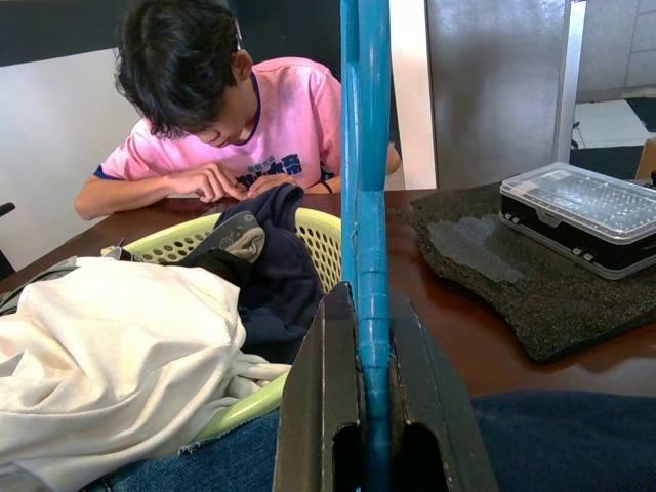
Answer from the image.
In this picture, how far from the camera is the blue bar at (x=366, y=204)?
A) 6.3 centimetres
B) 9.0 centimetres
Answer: B
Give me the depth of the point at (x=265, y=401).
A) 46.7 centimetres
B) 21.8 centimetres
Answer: B
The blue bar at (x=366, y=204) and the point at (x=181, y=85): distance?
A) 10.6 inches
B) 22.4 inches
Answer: B
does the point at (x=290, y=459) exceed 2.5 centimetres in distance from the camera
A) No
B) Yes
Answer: B
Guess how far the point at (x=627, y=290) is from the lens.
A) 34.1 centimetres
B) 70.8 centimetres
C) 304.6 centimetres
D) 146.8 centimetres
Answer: A
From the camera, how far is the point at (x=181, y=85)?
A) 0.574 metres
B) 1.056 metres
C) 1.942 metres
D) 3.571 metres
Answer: A
